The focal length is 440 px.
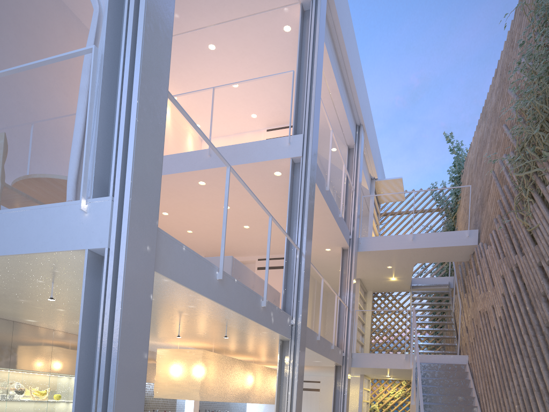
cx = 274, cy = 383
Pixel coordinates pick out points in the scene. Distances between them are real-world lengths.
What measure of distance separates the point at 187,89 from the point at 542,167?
10.9ft

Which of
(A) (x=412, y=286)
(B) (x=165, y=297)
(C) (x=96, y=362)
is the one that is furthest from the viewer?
(A) (x=412, y=286)

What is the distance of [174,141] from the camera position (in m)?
4.56

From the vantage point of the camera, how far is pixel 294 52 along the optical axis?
3.73 meters

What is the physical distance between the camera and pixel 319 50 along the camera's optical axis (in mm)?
3219

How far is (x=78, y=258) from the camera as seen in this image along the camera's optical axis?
4.99 feet

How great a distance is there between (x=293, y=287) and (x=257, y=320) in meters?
0.72

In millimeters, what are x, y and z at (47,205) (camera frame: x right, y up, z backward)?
(-762, 596, -1481)

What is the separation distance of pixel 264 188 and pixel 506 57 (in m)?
2.51

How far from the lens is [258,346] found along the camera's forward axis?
12.0 ft

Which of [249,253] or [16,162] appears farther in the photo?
[249,253]

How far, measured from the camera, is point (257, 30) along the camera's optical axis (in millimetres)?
3524

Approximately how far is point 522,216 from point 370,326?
3593mm

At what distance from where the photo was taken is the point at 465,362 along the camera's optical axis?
4.59 m

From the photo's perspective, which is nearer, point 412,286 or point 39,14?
point 39,14

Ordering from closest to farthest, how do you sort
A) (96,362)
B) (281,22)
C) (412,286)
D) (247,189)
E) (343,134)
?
(96,362) → (247,189) → (281,22) → (343,134) → (412,286)

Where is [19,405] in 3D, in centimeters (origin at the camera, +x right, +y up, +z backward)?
(-183, -16, -316)

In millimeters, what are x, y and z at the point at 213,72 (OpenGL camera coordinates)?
(-558, 2828, -4009)

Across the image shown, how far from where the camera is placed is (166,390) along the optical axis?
144 inches

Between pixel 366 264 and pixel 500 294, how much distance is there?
89.7 inches

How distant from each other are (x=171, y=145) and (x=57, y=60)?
10.9 ft

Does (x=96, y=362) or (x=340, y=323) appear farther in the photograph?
(x=340, y=323)

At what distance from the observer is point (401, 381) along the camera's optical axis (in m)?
6.64
